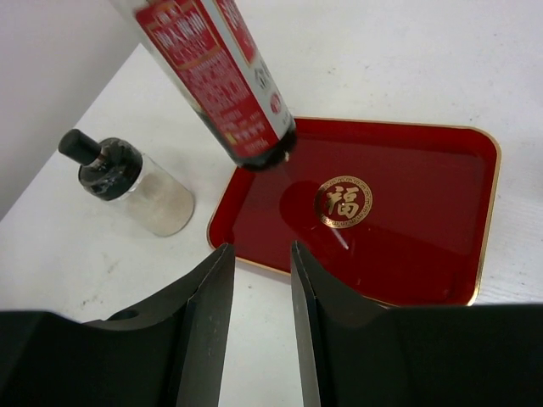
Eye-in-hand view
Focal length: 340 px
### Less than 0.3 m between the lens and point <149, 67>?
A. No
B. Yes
A

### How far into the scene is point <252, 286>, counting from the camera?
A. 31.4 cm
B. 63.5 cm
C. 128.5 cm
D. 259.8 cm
A

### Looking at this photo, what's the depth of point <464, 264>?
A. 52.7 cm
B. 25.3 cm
B

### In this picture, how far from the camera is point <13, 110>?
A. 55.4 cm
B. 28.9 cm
A

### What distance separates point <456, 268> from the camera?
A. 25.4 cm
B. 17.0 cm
A

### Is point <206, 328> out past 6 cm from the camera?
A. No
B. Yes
B

